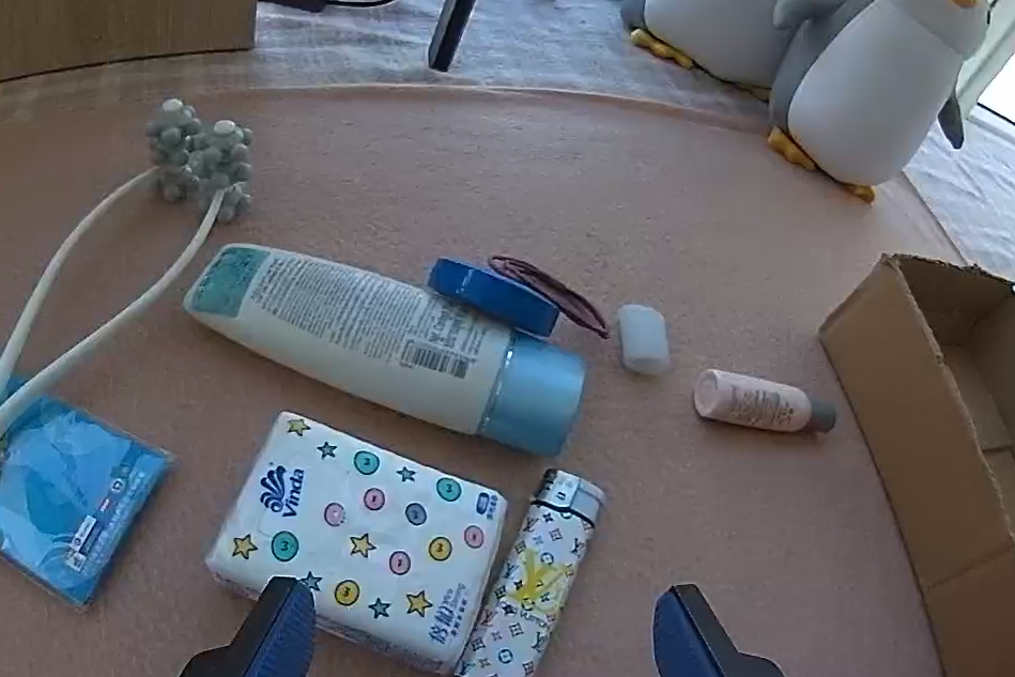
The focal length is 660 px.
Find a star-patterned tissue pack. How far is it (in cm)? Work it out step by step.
Pixel: (365, 542)
Edges: (238, 493), (483, 589)
Apparent size = sqrt((483 - 238)^2 + (589 - 493)^2) = 263 px
Real size ≈ 7.4 cm
Depth = focal length * real size / apparent size = 660 * 7.4 / 263 = 18.6 cm
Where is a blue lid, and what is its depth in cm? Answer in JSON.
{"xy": [493, 296], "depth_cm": 22.4}
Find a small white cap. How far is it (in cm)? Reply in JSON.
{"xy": [643, 339], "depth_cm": 27.0}
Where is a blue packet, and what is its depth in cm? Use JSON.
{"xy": [33, 478], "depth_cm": 17.7}
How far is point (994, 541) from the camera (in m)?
0.214
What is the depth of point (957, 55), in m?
0.318
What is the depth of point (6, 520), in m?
0.168
